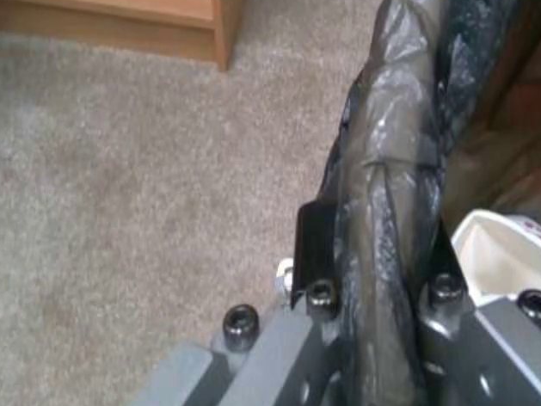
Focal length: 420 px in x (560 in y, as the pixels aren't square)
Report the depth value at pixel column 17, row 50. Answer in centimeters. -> About 70.1 cm.
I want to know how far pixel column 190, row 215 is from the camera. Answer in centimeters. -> About 56.9 cm.
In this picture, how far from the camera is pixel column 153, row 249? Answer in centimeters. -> About 54.8 cm.
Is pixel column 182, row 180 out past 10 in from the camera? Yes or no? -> Yes.
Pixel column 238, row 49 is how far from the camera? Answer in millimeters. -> About 712 mm.
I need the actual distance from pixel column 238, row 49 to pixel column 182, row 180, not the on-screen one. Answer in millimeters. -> About 216 mm.
